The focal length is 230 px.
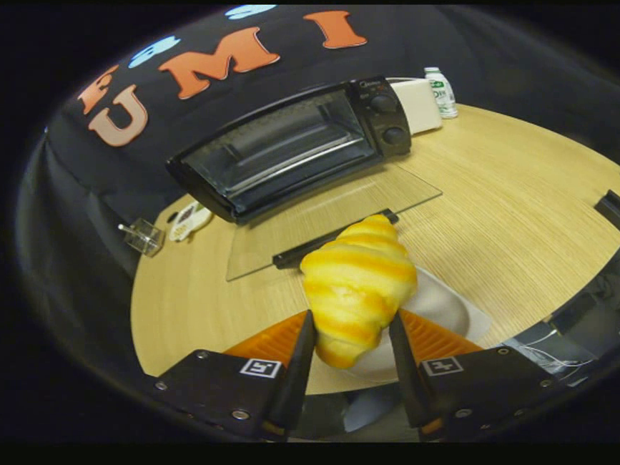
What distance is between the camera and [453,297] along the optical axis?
175 millimetres

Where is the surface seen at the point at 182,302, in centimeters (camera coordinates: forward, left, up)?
(37.2, 24.3, -14.4)

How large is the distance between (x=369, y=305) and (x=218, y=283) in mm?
308

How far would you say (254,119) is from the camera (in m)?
0.29

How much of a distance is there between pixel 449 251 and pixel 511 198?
0.439ft

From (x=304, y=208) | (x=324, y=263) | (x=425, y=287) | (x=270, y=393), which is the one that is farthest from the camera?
(x=304, y=208)

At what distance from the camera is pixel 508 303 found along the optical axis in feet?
0.48

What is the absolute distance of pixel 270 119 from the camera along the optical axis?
0.30m

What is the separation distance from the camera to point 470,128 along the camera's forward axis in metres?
0.36

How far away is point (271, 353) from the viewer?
0.09m

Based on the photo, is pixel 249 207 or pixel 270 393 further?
pixel 249 207

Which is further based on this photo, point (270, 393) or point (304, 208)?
point (304, 208)

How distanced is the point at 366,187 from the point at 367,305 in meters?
0.27

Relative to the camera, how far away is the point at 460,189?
265mm

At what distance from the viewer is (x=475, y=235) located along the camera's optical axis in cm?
21.0

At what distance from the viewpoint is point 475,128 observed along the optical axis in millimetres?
354

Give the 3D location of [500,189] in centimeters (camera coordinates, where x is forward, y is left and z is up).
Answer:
(23.4, -25.2, 7.0)

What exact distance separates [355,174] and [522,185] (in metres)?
0.27

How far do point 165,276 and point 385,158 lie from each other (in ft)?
1.80

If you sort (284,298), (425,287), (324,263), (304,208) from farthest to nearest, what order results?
(304,208) → (284,298) → (425,287) → (324,263)

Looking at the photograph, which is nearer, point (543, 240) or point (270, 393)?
point (270, 393)

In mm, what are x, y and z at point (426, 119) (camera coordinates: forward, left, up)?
(385, -227, 271)

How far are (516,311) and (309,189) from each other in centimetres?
36.1
